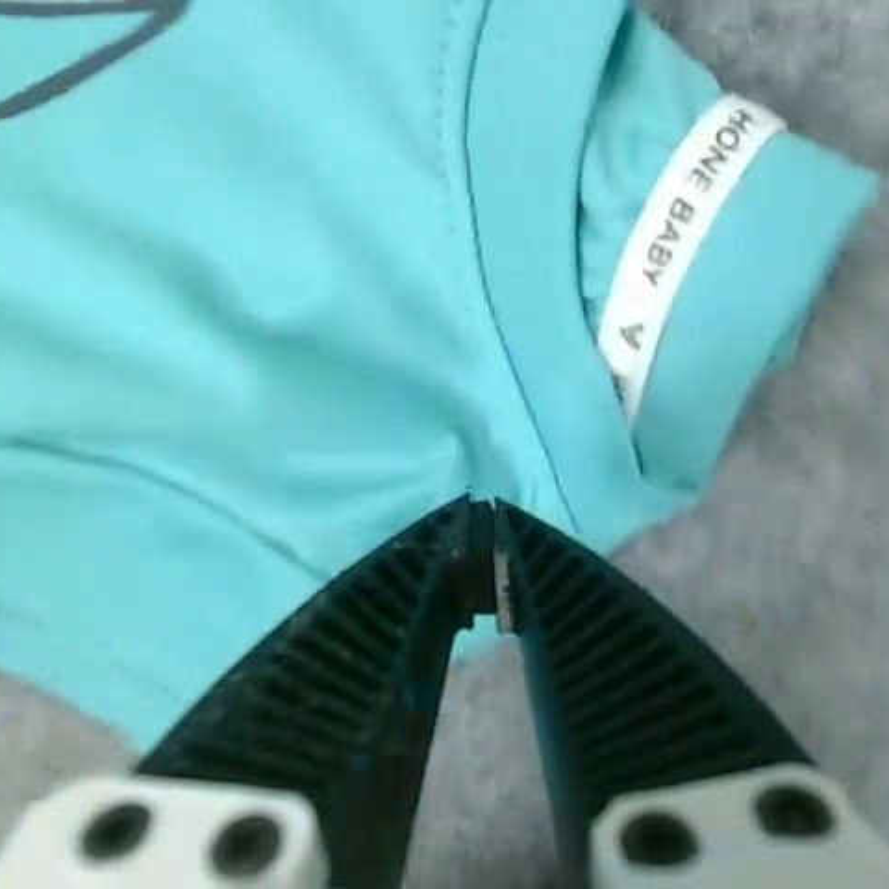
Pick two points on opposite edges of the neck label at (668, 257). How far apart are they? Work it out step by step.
True size ≈ 4.9 cm
Endpoints: (611, 372), (747, 101)
Size in the image = √((747 − 611)² + (372 − 101)²) = 303 px
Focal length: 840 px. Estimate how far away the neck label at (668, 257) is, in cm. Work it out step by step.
Depth = focal length × true size / size in the image = 840 × 4.9 / 303 = 13.6 cm
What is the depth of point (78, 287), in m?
0.16
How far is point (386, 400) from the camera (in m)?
0.17
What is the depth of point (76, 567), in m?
0.19
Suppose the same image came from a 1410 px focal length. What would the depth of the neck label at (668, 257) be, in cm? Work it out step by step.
Depth = focal length × true size / size in the image = 1410 × 4.9 / 303 = 22.8 cm
